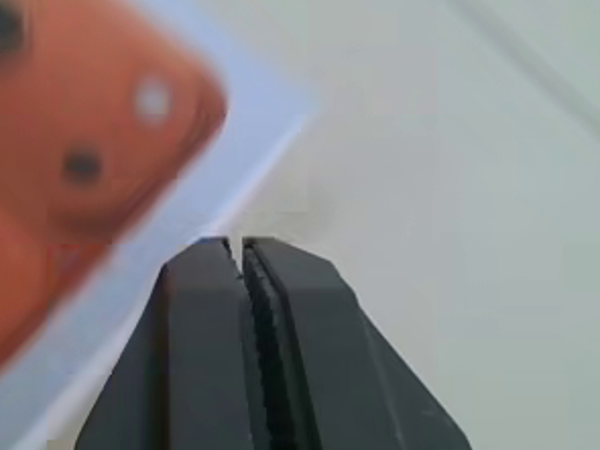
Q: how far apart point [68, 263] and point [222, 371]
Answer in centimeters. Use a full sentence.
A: A string stretched from point [68, 263] to point [222, 371] would measure 7.4 centimetres.
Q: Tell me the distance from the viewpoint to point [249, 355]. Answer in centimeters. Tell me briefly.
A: The picture puts point [249, 355] at a depth of 7.4 centimetres.
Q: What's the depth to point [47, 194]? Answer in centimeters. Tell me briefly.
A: In camera coordinates, point [47, 194] has a depth of 13.7 centimetres.
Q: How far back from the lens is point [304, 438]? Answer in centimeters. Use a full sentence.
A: Relative to the camera, point [304, 438] sits at a depth of 6.5 centimetres.
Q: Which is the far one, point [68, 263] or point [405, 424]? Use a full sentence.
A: Between point [68, 263] and point [405, 424], the one lying at greater depth is point [68, 263].
